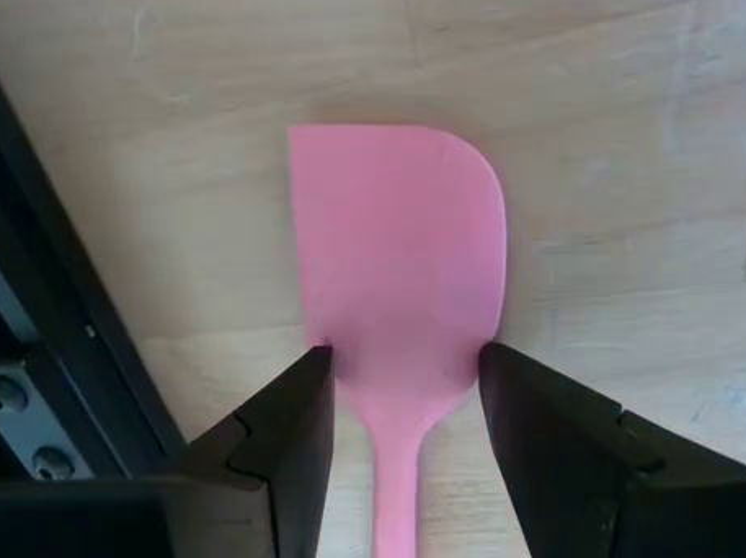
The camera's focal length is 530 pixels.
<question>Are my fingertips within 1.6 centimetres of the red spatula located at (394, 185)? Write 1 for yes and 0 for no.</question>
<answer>0</answer>
